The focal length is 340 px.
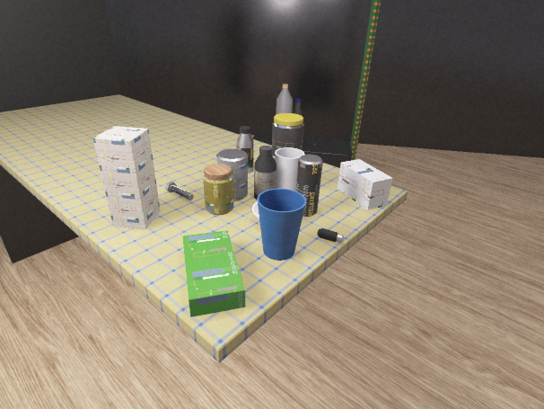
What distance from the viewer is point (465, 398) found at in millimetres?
1160

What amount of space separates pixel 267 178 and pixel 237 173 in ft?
0.239

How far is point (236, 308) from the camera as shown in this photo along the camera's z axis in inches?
21.26

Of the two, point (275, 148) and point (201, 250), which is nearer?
point (201, 250)

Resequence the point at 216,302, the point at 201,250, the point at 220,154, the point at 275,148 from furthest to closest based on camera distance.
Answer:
the point at 275,148 > the point at 220,154 > the point at 201,250 > the point at 216,302

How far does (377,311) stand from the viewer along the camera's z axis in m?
1.482

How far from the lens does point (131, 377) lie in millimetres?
1184

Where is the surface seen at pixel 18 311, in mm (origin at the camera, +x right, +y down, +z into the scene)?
(-1042, 438, 1413)

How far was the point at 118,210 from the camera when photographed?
70.4 centimetres

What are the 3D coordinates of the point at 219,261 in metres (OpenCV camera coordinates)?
(-0.089, 0.096, 0.583)

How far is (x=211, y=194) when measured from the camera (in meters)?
0.751

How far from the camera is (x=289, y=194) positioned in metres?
0.655

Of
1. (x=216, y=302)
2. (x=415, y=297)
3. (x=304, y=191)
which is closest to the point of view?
(x=216, y=302)

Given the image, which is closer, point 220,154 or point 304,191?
point 304,191

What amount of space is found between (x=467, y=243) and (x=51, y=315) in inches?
82.21

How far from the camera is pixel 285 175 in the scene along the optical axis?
2.733 feet

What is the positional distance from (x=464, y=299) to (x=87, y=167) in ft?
5.266

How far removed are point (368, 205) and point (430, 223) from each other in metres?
1.507

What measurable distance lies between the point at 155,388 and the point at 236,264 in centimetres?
83.8

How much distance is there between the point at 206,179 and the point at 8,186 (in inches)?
51.46

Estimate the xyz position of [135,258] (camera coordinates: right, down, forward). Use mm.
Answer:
(-254, 100, 639)

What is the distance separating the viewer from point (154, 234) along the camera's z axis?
70.8 centimetres
